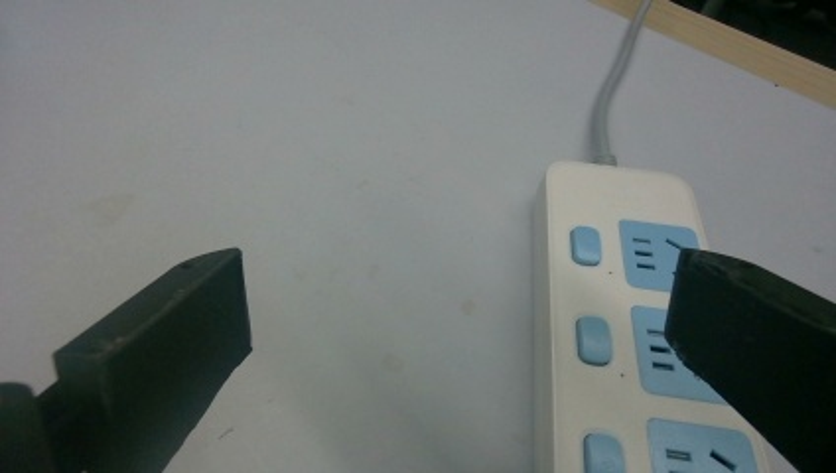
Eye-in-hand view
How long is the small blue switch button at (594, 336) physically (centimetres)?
1.9 cm.
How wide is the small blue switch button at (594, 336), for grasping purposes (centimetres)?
1.3 cm.
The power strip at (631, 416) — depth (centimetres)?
14.6 cm.
